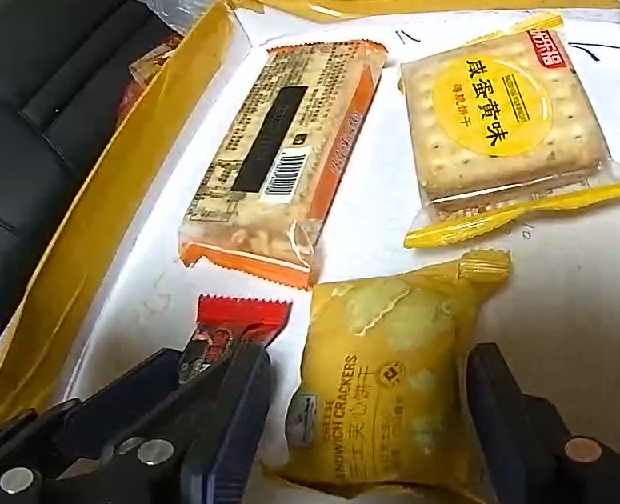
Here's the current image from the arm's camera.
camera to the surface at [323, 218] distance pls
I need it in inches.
roughly 7.4 in
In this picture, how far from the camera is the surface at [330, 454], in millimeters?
roughly 118 mm
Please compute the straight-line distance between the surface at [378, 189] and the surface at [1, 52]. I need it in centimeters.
roughly 101.7 cm
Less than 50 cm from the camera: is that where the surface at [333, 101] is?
yes
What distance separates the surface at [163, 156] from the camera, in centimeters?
roughly 25.2 cm
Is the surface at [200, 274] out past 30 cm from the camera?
no
